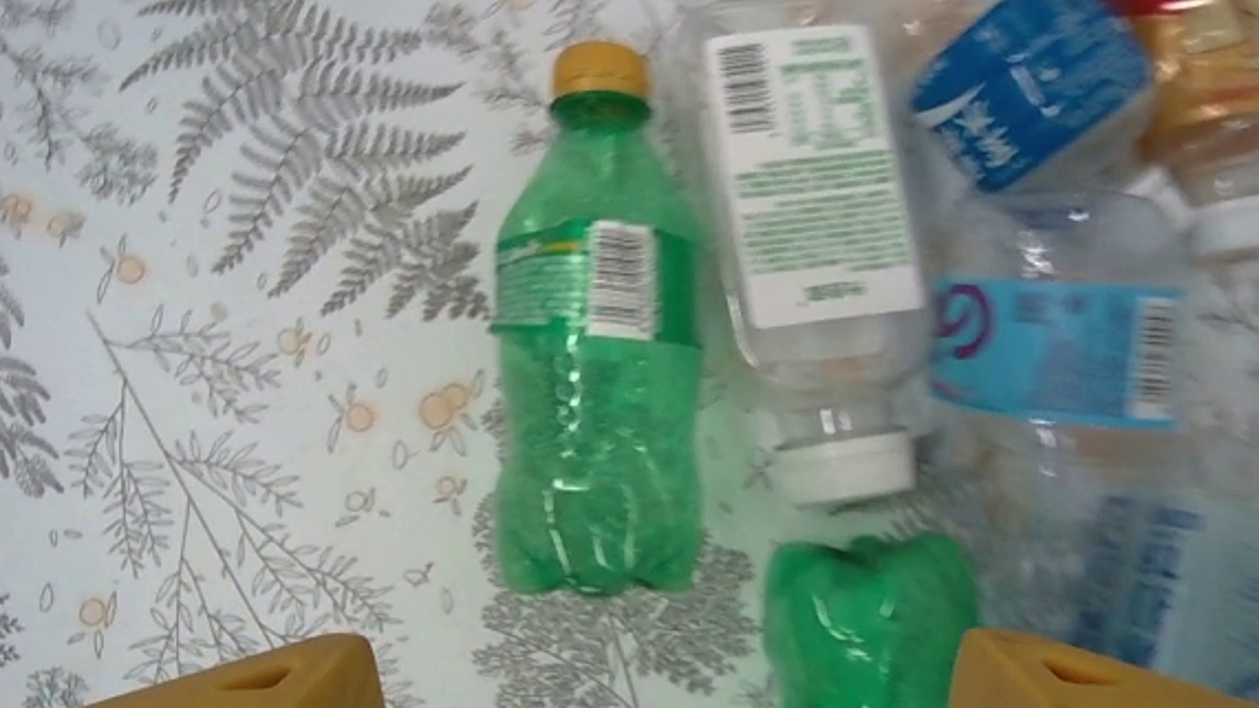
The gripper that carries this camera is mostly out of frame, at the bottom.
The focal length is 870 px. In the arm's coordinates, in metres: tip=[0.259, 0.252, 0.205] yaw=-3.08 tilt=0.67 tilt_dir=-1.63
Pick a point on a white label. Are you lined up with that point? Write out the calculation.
White label: at (814, 252)
Spot straight below the gripper: (615, 595)
Offset right in the picture ≈ 0.059 m
Offset up in the picture ≈ 0.098 m
Picture right, in the arm's axes = (cos(yaw), sin(yaw)) = (cos(-3.08), sin(-3.08)) = (-0.998, -0.062)
Picture up, in the arm's axes = (-sin(yaw), cos(yaw)) = (0.062, -0.998)
Move = offset right × picture right + offset up × picture up = 0.059 × (-0.998, -0.062) + 0.098 × (0.062, -0.998) = (-0.053, -0.101) m
Target = tip + move = (0.259, 0.252) + (-0.053, -0.101) = (0.206, 0.151) m
Length of the move = √((-0.053)² + (-0.101)²) = 0.114 m
Lined up (within 0.02 m)? 0.114 ≥ 0.02, so no
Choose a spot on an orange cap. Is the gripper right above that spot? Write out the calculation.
Orange cap: at (600, 69)
Spot straight below the gripper: (615, 595)
Offset right in the picture ≈ -0.005 m
Offset up in the picture ≈ 0.150 m
Picture right, in the arm's axes = (cos(yaw), sin(yaw)) = (cos(-3.08), sin(-3.08)) = (-0.998, -0.062)
Picture up, in the arm's axes = (-sin(yaw), cos(yaw)) = (0.062, -0.998)
Move = offset right × picture right + offset up × picture up = -0.005 × (-0.998, -0.062) + 0.150 × (0.062, -0.998) = (0.014, -0.149) m
Target = tip + move = (0.259, 0.252) + (0.014, -0.149) = (0.273, 0.103) m
Length of the move = √(0.014² + (-0.149)²) = 0.150 m
Lined up (within 0.02 m)? 0.150 ≥ 0.02, so no
